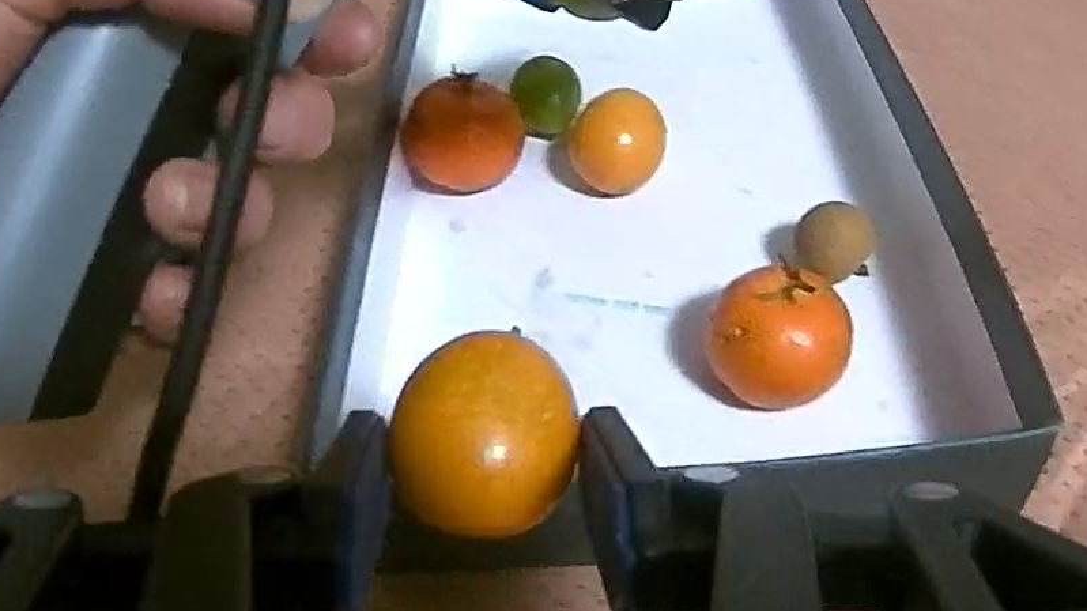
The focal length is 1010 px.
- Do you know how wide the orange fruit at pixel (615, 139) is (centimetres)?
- Best guess: 3.5 cm.
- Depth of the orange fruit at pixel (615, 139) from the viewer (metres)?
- The camera is 0.326 m from the orange fruit at pixel (615, 139).
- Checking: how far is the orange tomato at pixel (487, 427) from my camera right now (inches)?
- It's 5.2 in away.
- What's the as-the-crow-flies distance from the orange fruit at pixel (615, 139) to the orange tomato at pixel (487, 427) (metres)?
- About 0.204 m.
